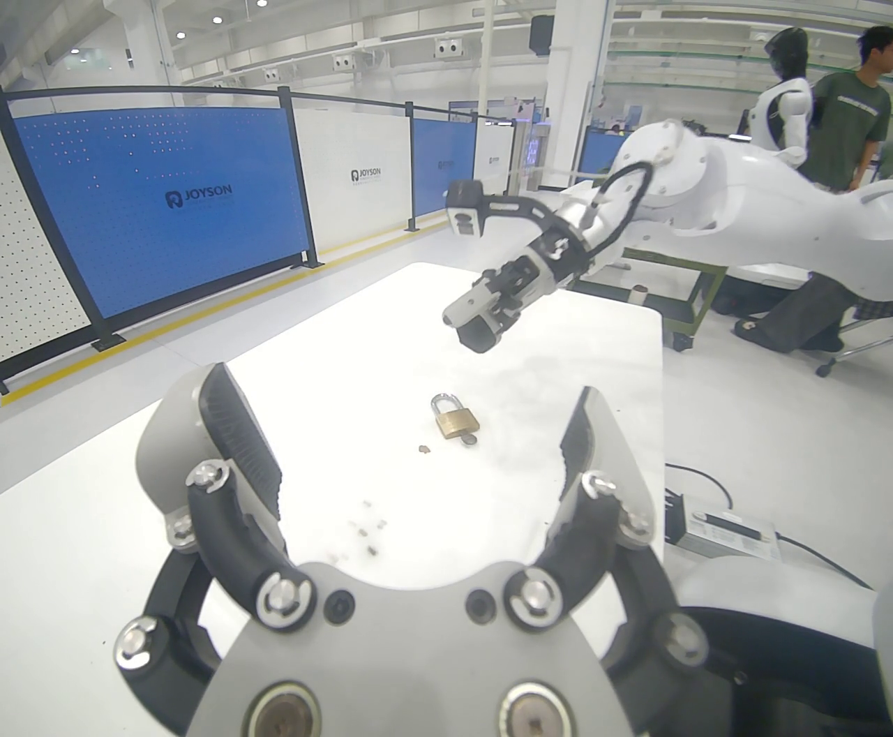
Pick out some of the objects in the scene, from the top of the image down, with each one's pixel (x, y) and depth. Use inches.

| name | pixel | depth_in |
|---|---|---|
| black speaker | [541, 26] | 146.2 |
| white partition panel | [494, 142] | 173.7 |
| blue partition panel | [444, 151] | 142.7 |
| white partition panel | [356, 167] | 107.0 |
| blue partition panel | [149, 205] | 63.8 |
| green metal cart | [682, 319] | 69.4 |
| brass padlock | [460, 421] | 15.8 |
| white power supply box | [695, 526] | 34.5 |

